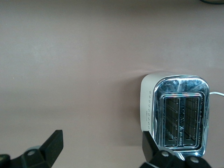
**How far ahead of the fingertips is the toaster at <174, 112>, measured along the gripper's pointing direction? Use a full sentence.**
In the pointing direction, the distance still to close between the jaws and the toaster at <174, 112> is 206 millimetres.

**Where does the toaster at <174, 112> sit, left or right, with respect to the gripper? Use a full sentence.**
Relative to the end effector, the toaster at <174, 112> falls on the right.

